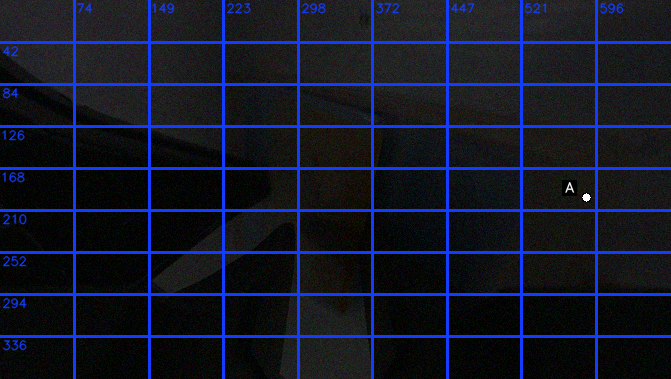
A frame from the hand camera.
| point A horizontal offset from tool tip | right by 7.8 centimeters |
